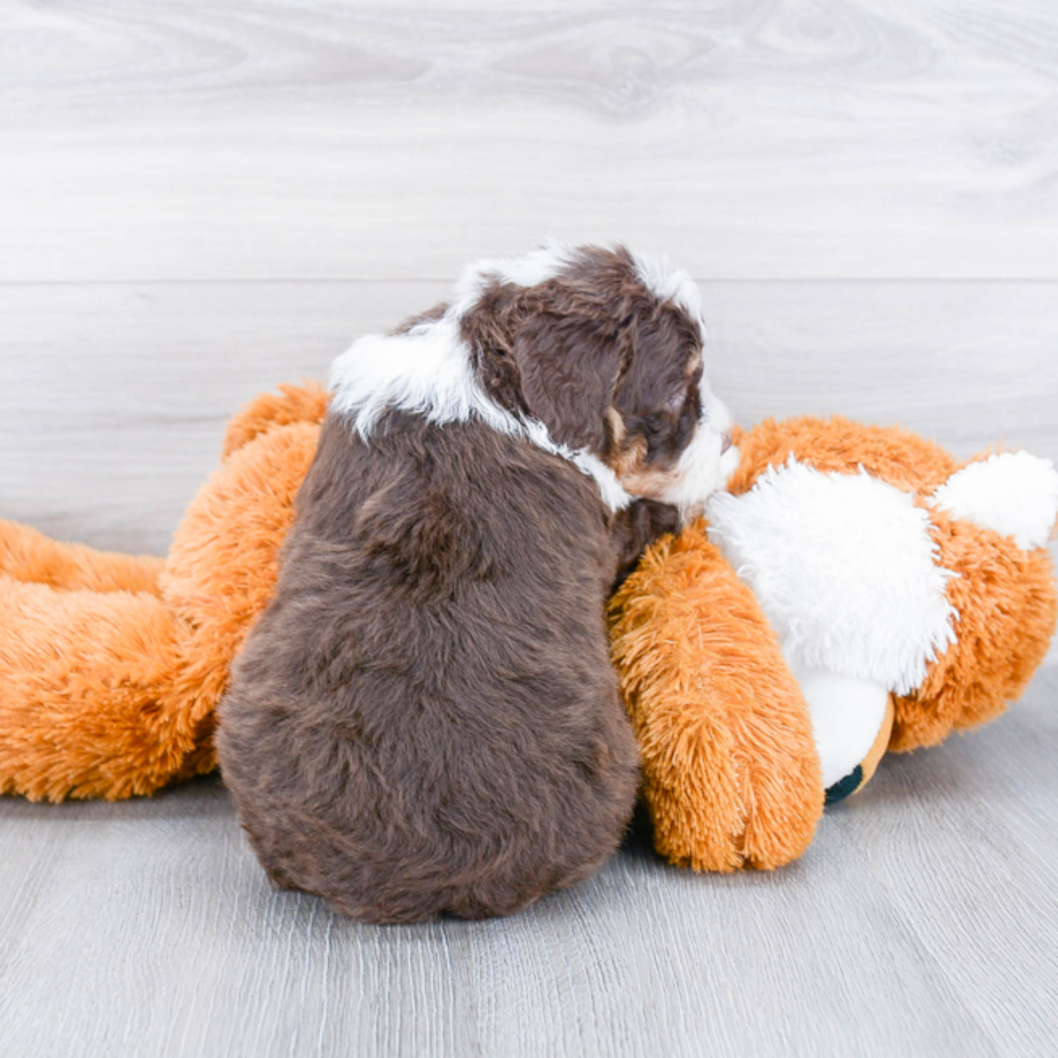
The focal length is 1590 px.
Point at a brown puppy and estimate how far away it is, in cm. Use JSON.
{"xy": [469, 591], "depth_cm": 67.1}
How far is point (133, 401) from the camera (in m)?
0.909
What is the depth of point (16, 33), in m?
0.858
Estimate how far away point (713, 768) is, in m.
0.716
